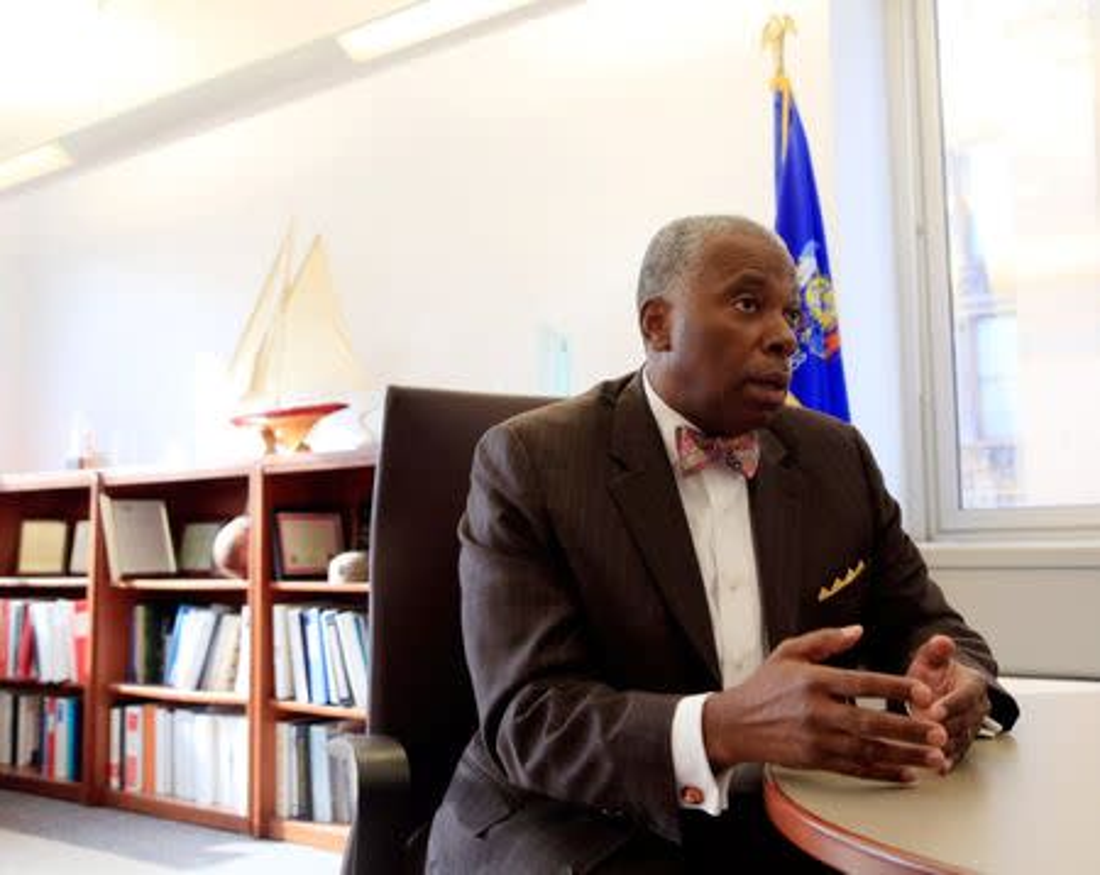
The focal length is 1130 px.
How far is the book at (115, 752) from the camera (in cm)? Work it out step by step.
Edges: (116, 706), (116, 789)
Real size ≈ 30.8 cm
Apparent size = 789 - 706 = 83 px
Distance from the camera = focal length × real size / apparent size = 1130 × 30.8 / 83 = 419.3 cm
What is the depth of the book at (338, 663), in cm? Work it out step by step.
Edges: (325, 609), (342, 706)
Real size ≈ 30.9 cm
Apparent size = √((342 - 325)² + (706 - 609)²) = 98 px
Distance from the camera = focal length × real size / apparent size = 1130 × 30.9 / 98 = 356.3 cm
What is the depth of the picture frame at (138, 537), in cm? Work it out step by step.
Edges: (138, 498), (138, 577)
Real size ≈ 29.2 cm
Apparent size = 577 - 498 = 79 px
Distance from the camera = focal length × real size / apparent size = 1130 × 29.2 / 79 = 417.7 cm
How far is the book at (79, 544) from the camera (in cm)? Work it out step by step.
Edges: (81, 520), (78, 575)
Real size ≈ 22.1 cm
Apparent size = √((81 - 78)² + (575 - 520)²) = 55 px
Distance from the camera = focal length × real size / apparent size = 1130 × 22.1 / 55 = 454.1 cm
